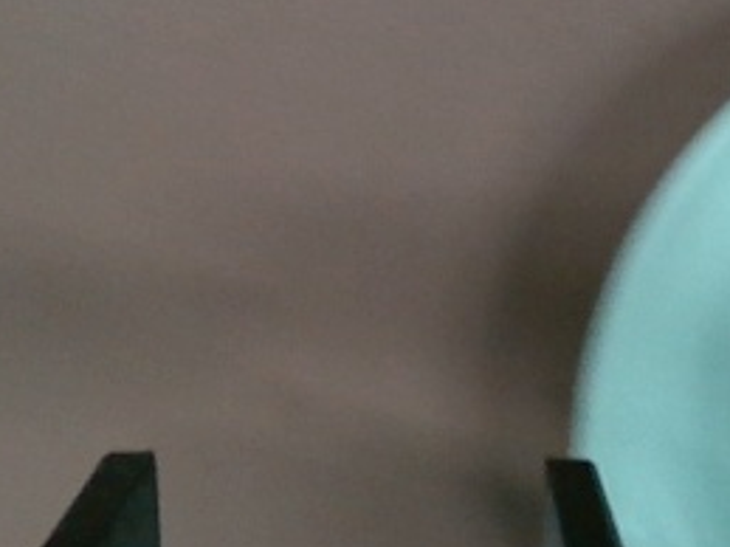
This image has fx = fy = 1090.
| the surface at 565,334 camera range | 0.249 metres |
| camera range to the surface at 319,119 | 0.239 metres |
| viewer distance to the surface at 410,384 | 0.255 metres |
